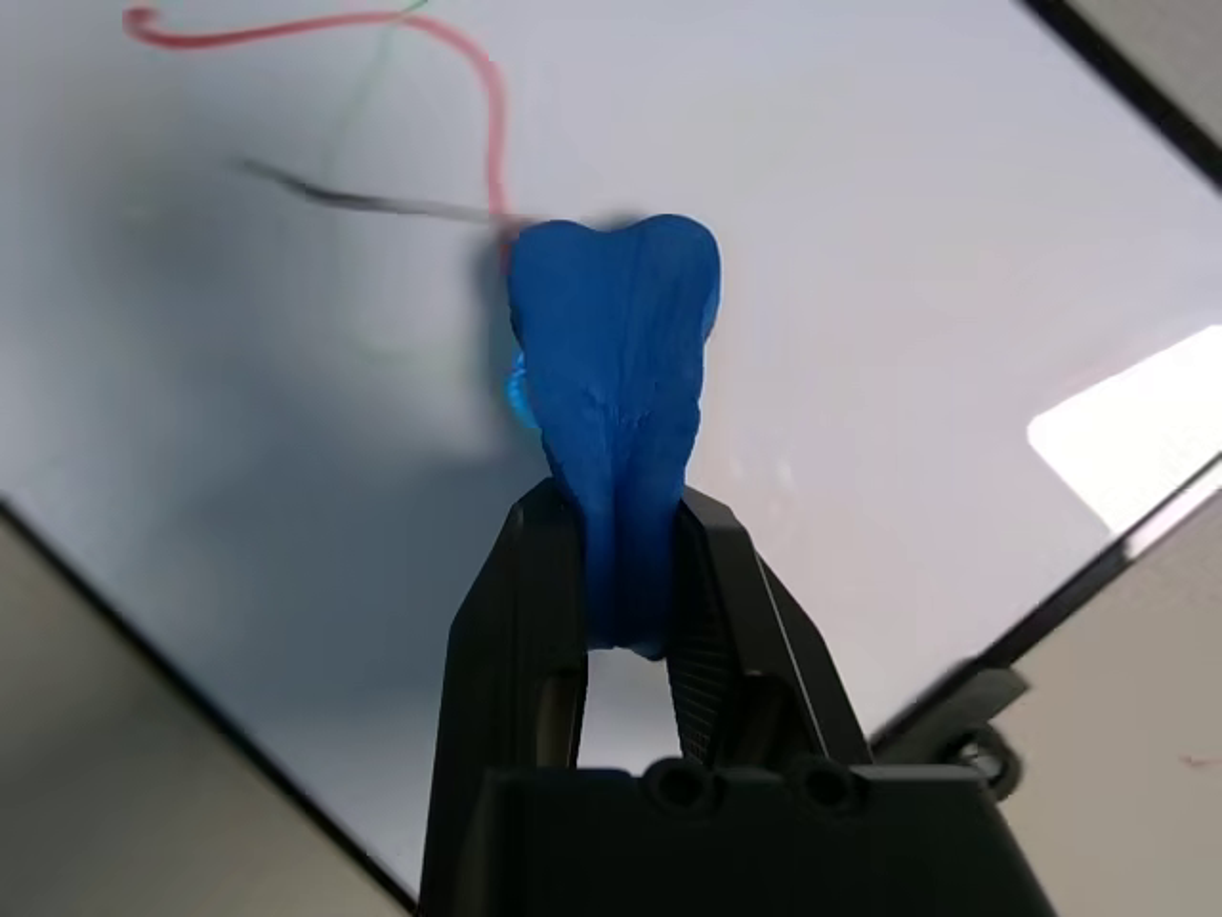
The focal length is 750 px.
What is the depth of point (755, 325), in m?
0.158
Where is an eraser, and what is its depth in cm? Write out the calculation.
Location: (615, 362)
Endpoints: (614, 230), (614, 646)
Span in pixels = 646 - 230 = 416 px
Physical span ≈ 6.8 cm
Distance from the camera = focal length * physical span / span in pixels = 750 * 6.8 / 416 = 12.3 cm
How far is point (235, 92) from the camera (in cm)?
15.5
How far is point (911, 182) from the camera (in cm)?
15.4
